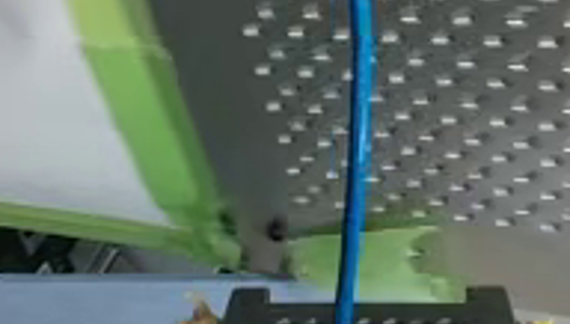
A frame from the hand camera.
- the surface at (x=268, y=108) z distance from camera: 40.1 cm
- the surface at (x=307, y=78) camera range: 37.8 cm
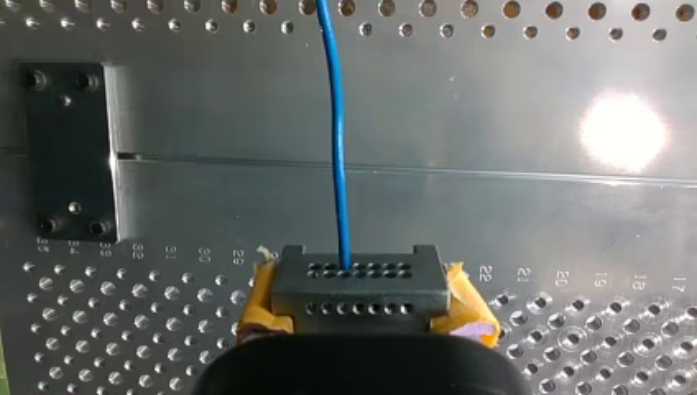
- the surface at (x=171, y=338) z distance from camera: 30.2 cm
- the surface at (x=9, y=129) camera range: 28.2 cm
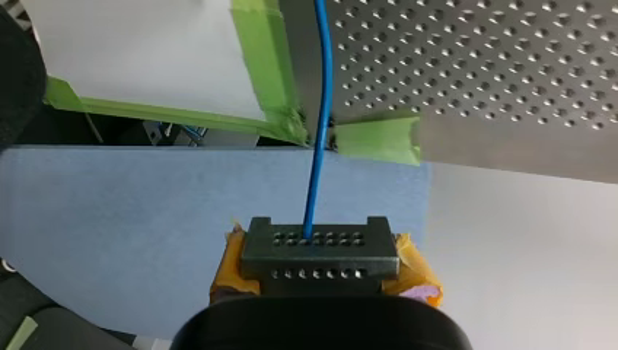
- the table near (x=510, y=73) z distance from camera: 33.0 cm
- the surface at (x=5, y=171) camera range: 53.4 cm
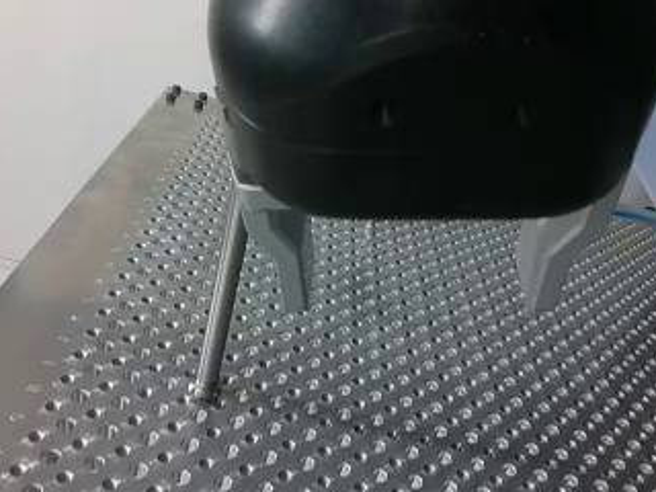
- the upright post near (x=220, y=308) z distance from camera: 32.1 cm
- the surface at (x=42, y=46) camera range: 118.2 cm
